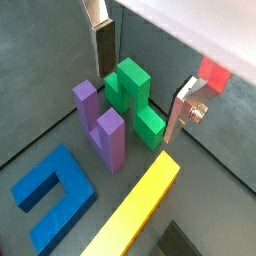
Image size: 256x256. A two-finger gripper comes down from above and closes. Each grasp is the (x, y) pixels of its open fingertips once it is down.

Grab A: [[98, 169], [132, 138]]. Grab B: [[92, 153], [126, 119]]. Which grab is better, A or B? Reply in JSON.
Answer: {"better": "B", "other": "off_balance"}

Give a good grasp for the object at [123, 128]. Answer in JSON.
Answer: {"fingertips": [[76, 128], [109, 100]]}

